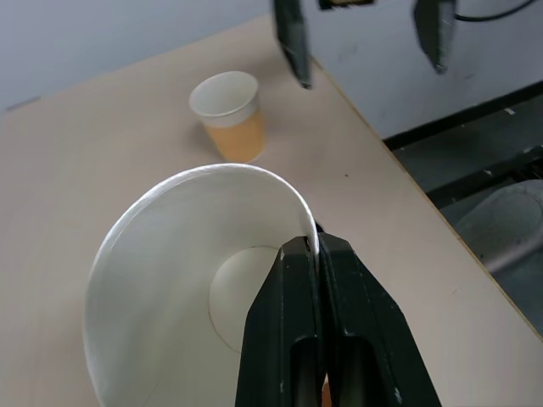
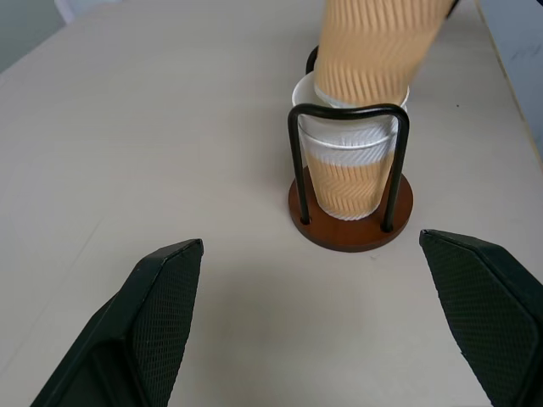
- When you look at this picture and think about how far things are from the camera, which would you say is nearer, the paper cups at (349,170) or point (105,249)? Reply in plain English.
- Weighing the paper cups at (349,170) against point (105,249) for camera distance, the nearer is the paper cups at (349,170).
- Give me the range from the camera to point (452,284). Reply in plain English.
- Point (452,284) sits 8.7 cm from the camera.
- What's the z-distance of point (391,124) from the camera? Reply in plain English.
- In this image, the depth of point (391,124) is roughly 18.7 cm.
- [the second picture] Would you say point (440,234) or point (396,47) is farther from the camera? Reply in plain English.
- Between point (440,234) and point (396,47), the more distant from the lens is point (396,47).
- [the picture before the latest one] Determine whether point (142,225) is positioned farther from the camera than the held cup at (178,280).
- nope
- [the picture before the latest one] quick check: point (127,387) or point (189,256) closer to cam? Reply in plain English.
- For point (127,387) versus point (189,256), closer to the camera is point (127,387).
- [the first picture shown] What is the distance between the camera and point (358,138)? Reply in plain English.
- The camera is separated from point (358,138) by 37.0 cm.
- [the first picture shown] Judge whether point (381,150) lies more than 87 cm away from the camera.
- nope
